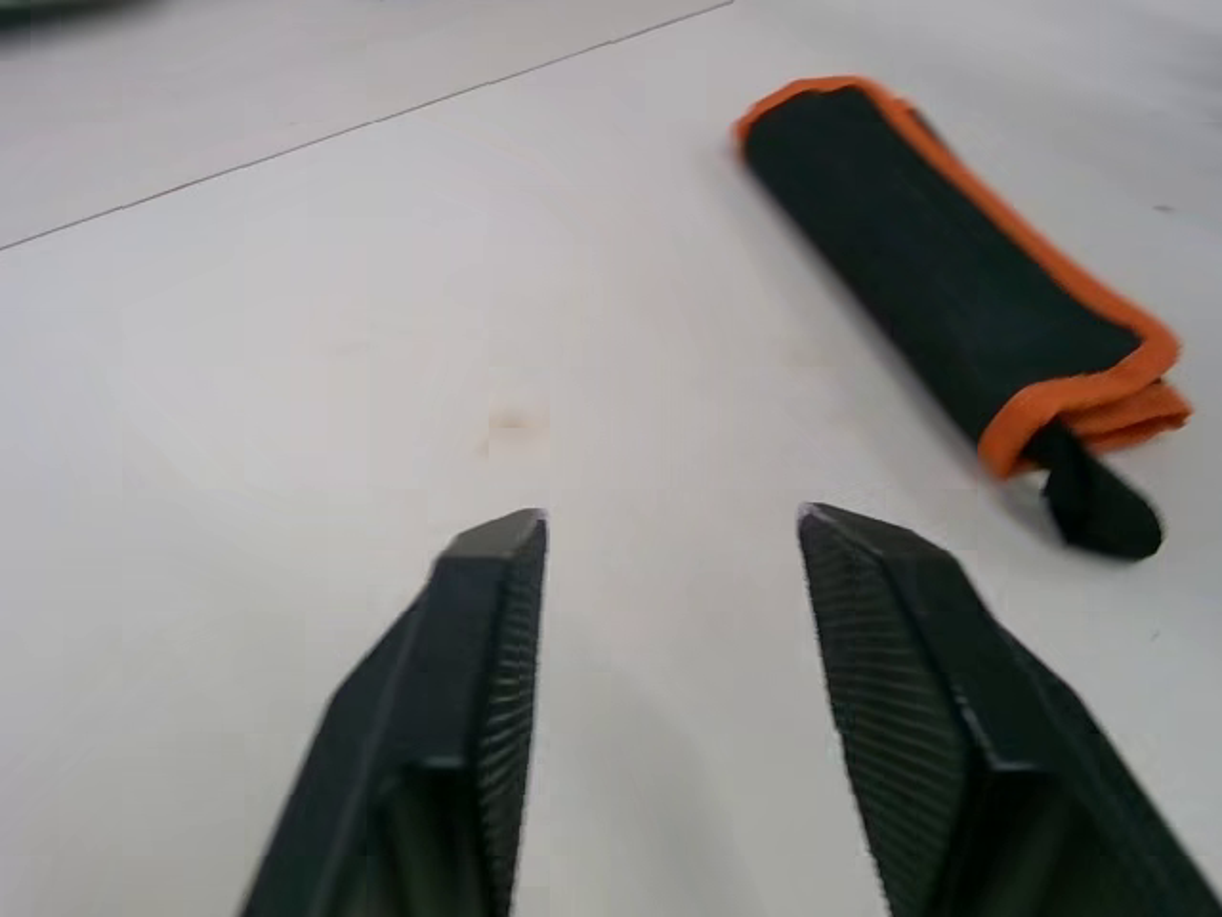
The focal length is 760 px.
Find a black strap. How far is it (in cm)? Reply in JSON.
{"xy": [1100, 514], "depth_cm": 18.3}
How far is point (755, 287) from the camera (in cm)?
24.1
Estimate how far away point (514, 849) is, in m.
0.07
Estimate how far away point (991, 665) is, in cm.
6.3
